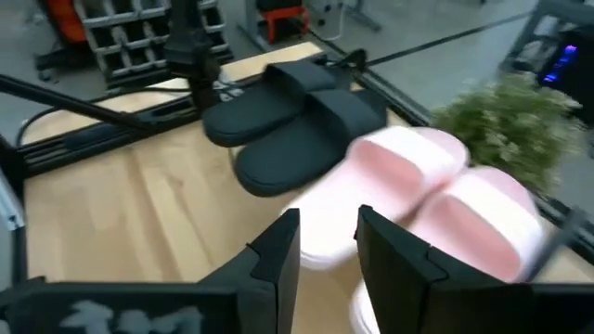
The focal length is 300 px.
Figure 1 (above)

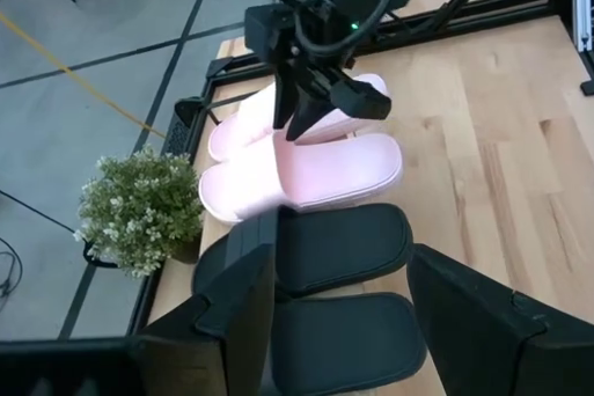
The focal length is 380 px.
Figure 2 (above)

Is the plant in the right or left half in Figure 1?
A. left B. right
B. right
